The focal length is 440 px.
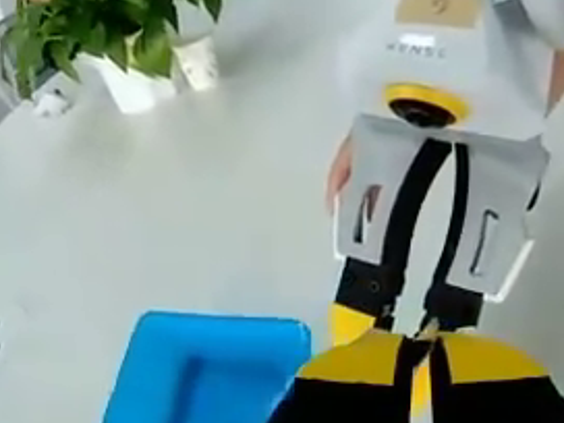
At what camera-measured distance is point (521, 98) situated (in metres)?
0.116

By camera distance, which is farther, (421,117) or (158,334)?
(158,334)

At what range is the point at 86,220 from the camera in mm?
492

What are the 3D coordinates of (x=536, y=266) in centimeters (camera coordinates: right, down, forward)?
(17.8, 4.5, 27.6)

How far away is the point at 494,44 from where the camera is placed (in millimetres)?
107

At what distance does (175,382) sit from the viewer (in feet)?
0.970

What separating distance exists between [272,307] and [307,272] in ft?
0.134

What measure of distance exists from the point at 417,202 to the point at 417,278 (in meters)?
0.142

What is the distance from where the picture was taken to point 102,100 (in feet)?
2.595

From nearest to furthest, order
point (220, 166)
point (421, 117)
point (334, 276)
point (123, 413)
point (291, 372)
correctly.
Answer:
point (421, 117), point (123, 413), point (291, 372), point (334, 276), point (220, 166)

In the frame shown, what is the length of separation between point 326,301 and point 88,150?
0.488 metres

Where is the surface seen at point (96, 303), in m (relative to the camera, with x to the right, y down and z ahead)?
(-0.180, 0.090, 0.385)

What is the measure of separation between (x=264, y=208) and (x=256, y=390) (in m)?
0.187

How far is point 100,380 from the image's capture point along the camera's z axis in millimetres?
318

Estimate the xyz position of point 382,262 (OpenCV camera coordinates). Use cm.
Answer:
(4.1, 2.2, 18.1)

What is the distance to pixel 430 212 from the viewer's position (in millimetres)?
350

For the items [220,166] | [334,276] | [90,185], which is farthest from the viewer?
[90,185]

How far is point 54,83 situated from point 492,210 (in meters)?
1.160

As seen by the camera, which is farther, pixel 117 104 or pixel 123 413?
pixel 117 104

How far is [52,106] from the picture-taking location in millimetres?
809

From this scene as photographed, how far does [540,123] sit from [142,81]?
0.640m

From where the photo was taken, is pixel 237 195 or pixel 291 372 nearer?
pixel 291 372

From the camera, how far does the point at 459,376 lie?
0.290 ft
